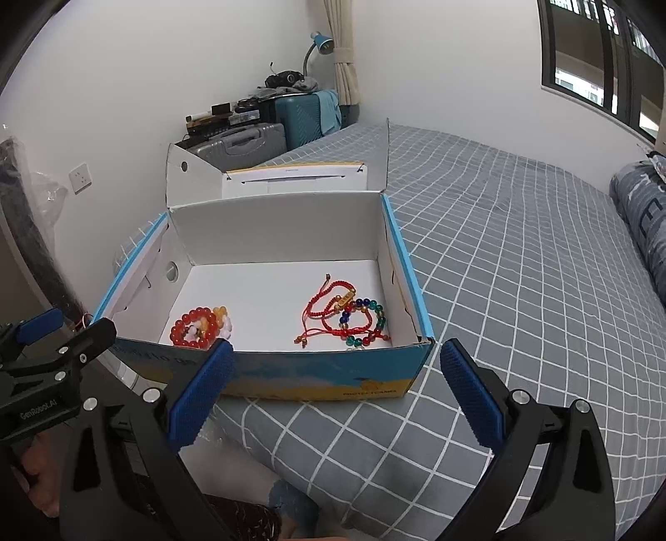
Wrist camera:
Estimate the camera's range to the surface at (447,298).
around 34.3 cm

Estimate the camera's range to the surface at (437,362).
around 27.1 cm

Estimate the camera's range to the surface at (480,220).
around 54.2 cm

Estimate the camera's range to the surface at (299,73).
around 99.2 cm

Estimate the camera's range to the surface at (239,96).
around 94.7 cm

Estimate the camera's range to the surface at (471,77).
around 81.4 cm

